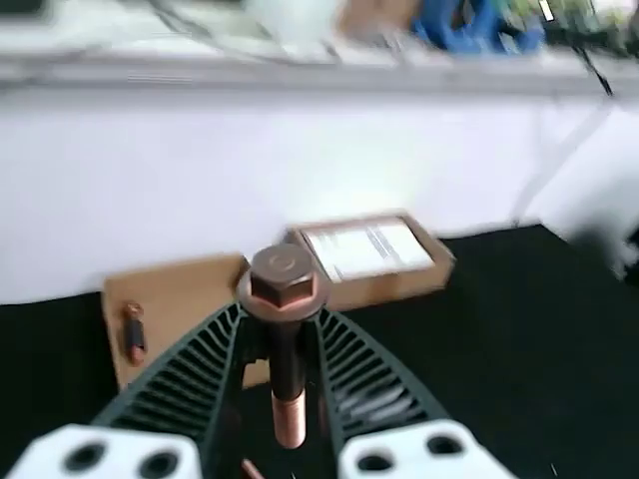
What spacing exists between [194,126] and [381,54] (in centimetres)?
23.6

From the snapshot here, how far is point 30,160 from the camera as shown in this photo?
0.435 metres

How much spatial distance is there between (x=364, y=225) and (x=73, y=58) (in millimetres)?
415

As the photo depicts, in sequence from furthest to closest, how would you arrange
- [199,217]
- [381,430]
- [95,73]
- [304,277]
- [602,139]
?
[602,139] > [199,217] > [95,73] > [304,277] > [381,430]

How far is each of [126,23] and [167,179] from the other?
159 millimetres

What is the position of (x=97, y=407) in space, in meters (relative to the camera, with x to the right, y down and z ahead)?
(-0.195, 0.159, 0.417)

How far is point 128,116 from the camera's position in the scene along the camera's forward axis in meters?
0.448

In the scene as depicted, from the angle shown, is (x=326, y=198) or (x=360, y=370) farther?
(x=326, y=198)

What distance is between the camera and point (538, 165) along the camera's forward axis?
0.757 m

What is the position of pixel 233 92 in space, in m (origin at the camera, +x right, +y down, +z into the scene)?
(-0.082, -0.149, 0.481)

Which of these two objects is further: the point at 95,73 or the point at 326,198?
the point at 326,198

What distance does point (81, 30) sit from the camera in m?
0.417

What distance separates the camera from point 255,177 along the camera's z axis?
551 millimetres

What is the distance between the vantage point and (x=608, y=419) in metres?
0.478

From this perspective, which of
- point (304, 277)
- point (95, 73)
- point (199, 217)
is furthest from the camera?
point (199, 217)

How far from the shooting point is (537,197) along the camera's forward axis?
31.89 inches

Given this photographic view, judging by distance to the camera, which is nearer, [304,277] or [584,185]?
[304,277]

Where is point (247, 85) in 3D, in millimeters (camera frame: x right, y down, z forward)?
(-67, -157, 482)

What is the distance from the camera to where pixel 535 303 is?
2.016 ft

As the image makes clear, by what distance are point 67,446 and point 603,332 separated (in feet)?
2.207

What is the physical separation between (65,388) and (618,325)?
66.6cm

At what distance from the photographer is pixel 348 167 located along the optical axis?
601 millimetres

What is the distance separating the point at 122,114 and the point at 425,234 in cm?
42.2
